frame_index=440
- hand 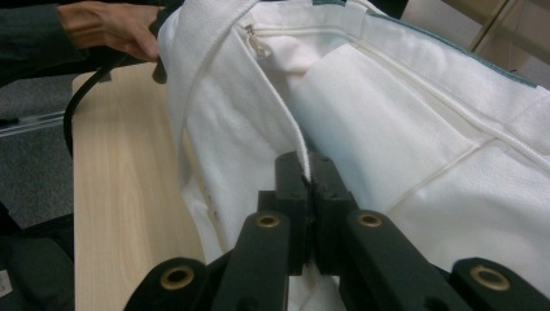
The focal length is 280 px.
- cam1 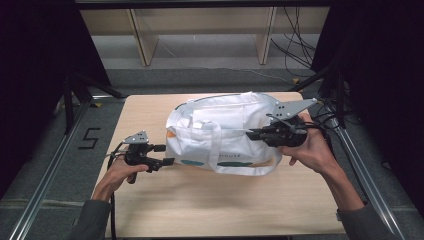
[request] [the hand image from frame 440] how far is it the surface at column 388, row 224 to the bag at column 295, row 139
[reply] About 2 in
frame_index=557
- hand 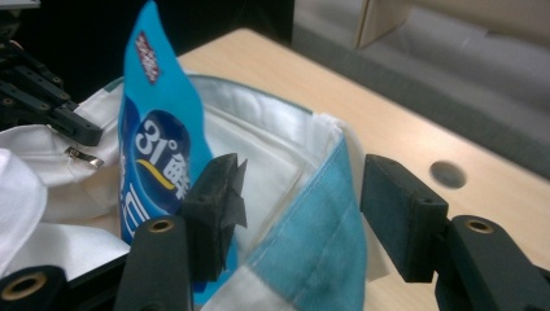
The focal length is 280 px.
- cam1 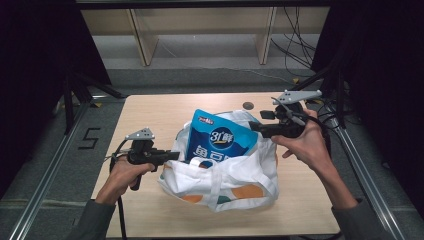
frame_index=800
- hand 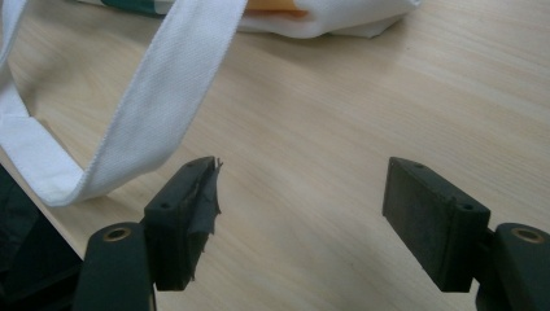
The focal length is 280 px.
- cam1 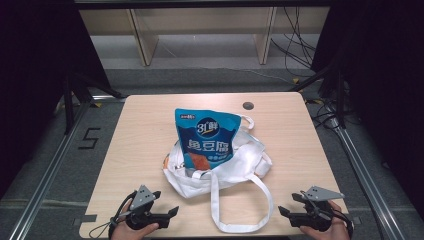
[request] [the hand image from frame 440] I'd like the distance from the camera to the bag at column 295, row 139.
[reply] About 5 in
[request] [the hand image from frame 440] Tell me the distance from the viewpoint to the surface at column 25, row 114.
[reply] About 54 in
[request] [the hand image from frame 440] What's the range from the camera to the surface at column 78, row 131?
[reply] About 16 in
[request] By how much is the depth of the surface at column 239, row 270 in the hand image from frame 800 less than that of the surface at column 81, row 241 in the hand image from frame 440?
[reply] 7 in
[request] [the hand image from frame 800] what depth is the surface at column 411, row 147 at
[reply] About 6 in
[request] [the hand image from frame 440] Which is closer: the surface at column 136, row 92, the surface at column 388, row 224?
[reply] The surface at column 388, row 224
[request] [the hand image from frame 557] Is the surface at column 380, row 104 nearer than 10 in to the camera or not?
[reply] No
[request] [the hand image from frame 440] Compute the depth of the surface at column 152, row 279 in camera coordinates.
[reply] About 2 in
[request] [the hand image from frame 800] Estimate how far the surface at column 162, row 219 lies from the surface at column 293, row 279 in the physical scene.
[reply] About 3 in
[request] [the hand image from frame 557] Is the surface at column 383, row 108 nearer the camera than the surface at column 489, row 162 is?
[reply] No
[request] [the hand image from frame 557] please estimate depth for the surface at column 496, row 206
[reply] About 15 in
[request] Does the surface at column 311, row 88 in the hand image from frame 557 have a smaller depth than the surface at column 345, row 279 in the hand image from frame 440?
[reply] No
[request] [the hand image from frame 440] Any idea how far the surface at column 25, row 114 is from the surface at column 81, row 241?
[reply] About 58 in
